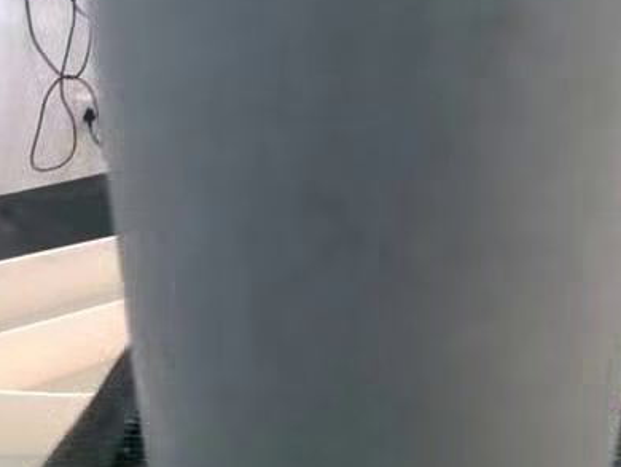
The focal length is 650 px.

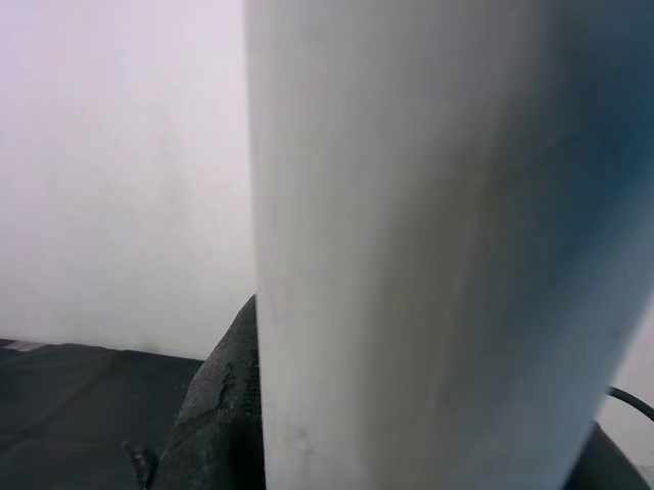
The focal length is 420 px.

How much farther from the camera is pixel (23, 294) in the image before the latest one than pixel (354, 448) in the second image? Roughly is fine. 10in
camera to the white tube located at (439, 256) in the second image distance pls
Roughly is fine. about 3in
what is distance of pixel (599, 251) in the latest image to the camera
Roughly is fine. about 4in
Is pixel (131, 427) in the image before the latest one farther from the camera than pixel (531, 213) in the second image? no
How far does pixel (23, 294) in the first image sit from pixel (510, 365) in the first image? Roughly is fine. about 12in
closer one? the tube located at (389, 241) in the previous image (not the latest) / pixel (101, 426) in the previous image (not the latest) the tube located at (389, 241) in the previous image (not the latest)
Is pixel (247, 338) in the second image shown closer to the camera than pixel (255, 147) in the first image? no
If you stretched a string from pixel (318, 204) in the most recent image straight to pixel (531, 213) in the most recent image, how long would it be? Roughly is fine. about 2in
